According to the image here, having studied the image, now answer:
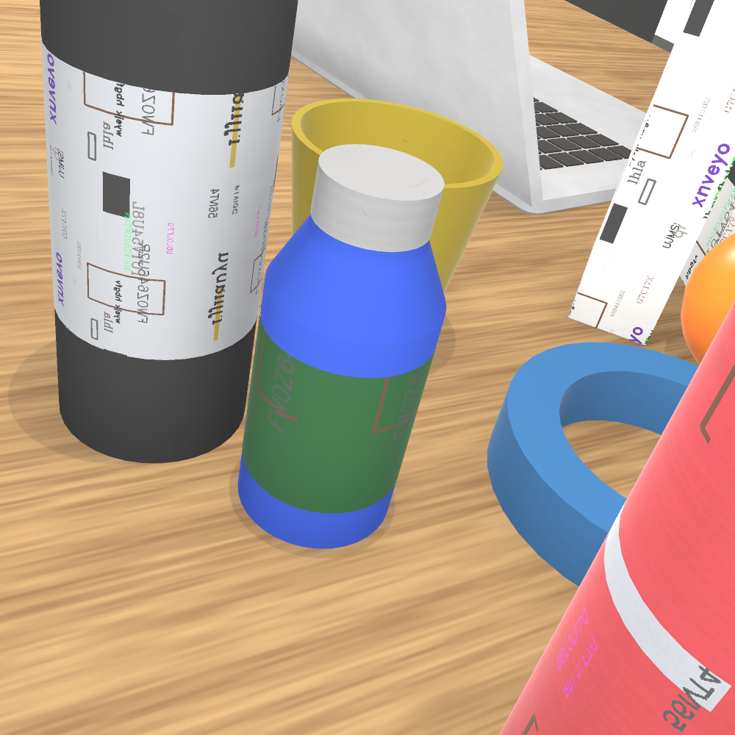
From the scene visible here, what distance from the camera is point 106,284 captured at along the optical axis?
0.689 feet

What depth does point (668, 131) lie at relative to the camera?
1.020 ft

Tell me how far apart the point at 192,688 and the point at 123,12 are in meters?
0.15

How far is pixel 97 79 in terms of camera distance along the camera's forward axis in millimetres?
179

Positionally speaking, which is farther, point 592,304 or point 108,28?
point 592,304

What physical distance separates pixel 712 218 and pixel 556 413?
19.2 cm

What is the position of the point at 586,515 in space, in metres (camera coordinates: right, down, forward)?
(0.062, 0.042, 0.230)

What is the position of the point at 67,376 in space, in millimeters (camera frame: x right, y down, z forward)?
(-89, 3, 239)

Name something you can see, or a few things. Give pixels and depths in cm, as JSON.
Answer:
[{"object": "laptop", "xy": [477, 89], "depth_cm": 41.2}]

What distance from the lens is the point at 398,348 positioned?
0.19 meters

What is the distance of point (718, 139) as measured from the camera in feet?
1.00

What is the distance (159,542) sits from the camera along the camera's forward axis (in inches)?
8.82

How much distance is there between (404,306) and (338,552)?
81 millimetres

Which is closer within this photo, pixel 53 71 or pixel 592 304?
pixel 53 71

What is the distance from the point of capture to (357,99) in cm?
30.3

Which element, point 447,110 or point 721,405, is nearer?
point 721,405

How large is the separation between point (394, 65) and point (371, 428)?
1.074 feet

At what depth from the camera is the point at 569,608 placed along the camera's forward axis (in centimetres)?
15.8
